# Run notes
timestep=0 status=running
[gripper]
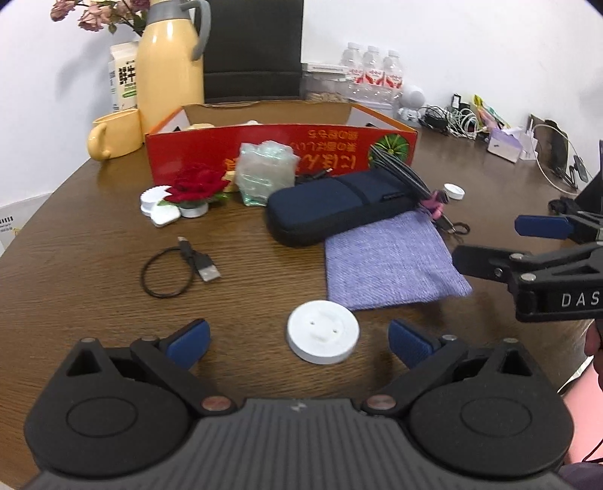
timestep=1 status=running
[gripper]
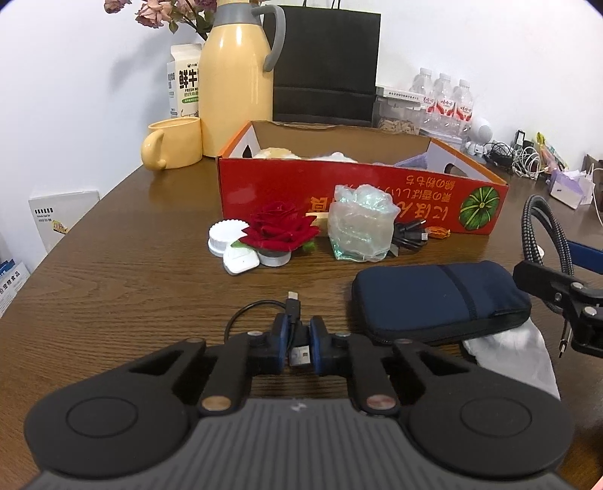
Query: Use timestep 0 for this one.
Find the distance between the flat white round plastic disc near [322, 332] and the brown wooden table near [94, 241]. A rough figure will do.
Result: 23 cm
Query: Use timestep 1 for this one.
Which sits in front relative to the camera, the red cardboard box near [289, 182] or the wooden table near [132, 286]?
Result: the wooden table
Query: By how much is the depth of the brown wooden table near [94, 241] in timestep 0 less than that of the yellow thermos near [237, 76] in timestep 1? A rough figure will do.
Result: 17 cm
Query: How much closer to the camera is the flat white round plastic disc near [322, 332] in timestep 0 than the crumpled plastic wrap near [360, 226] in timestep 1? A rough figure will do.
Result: 7 cm
